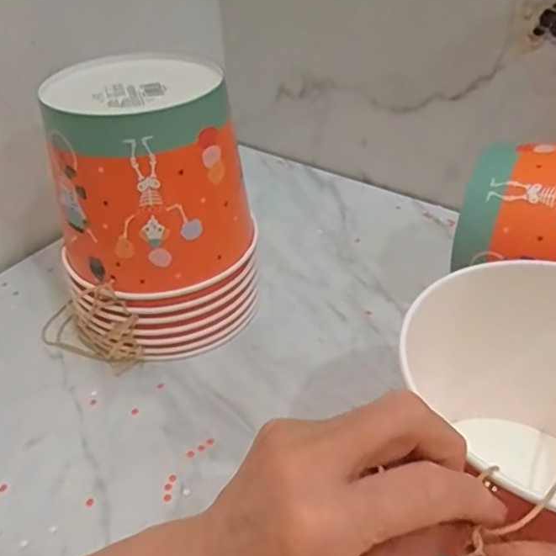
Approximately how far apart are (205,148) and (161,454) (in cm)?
21.6

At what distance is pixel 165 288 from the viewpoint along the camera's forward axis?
42.7 cm

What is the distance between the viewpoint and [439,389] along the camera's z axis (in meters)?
0.386

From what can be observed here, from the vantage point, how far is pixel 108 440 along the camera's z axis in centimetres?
41.2

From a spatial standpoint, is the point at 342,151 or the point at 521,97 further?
the point at 342,151

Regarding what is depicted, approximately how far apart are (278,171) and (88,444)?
423mm

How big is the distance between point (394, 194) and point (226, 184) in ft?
0.988

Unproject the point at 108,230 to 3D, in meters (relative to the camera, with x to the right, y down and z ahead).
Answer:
(-0.119, -0.033, 0.402)

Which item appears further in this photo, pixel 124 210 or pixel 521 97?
pixel 521 97

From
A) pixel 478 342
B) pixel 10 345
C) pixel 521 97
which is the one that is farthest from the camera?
pixel 521 97

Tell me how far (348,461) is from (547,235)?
0.882 feet

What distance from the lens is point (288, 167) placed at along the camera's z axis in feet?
2.386

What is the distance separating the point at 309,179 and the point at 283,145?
0.066 metres

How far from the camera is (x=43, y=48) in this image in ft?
1.703

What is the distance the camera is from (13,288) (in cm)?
55.2

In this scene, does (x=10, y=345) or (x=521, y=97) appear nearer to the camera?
(x=10, y=345)

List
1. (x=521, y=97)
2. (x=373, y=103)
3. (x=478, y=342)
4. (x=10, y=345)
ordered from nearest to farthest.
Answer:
(x=478, y=342), (x=10, y=345), (x=521, y=97), (x=373, y=103)

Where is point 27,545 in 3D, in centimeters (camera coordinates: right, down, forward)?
(-15.5, 16.5, 35.2)

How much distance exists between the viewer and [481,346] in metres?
0.367

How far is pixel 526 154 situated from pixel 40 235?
0.474m

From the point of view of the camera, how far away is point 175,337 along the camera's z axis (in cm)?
46.0

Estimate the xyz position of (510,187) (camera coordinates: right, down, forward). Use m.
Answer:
(0.172, -0.066, 0.424)

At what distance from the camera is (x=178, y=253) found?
416 millimetres
